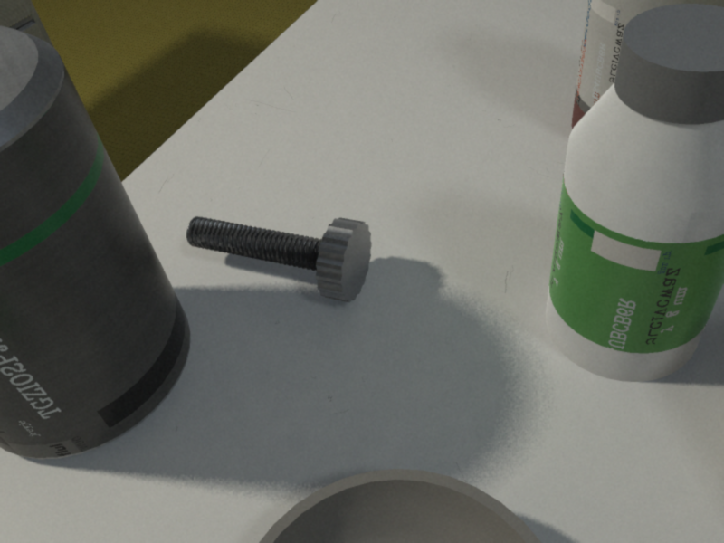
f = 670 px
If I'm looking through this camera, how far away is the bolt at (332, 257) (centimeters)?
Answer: 22.3 cm, roughly.
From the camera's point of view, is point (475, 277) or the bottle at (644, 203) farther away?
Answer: Point (475, 277) sits farther back.
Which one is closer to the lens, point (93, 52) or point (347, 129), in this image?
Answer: That would be point (347, 129).
